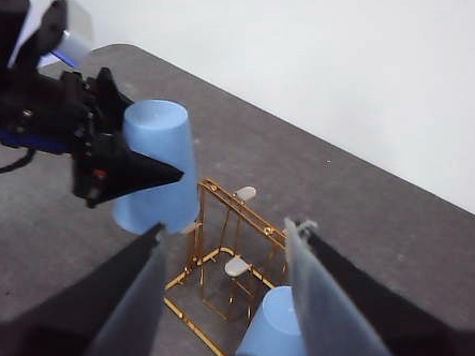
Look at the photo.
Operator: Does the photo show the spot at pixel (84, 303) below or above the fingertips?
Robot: Below.
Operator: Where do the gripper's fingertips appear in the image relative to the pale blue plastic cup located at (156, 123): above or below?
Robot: Below.
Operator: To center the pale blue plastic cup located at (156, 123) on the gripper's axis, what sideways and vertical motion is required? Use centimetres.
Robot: Left by 7.1 centimetres, then down by 6.6 centimetres.
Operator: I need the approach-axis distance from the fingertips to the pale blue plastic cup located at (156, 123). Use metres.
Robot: 0.293 metres.
